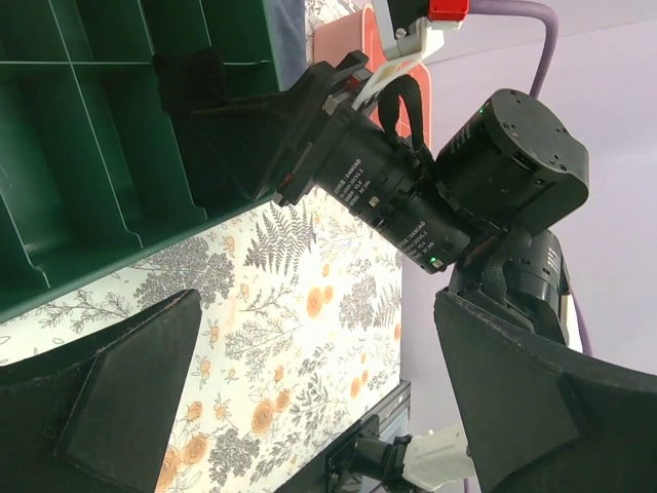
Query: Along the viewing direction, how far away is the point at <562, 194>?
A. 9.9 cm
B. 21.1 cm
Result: B
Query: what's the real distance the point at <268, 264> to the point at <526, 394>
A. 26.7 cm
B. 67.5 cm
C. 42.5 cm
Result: C
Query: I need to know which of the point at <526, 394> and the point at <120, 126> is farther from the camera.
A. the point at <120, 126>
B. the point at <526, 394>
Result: A
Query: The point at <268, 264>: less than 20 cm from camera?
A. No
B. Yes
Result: A
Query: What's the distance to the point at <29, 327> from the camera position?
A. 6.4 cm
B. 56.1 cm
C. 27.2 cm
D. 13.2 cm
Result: C
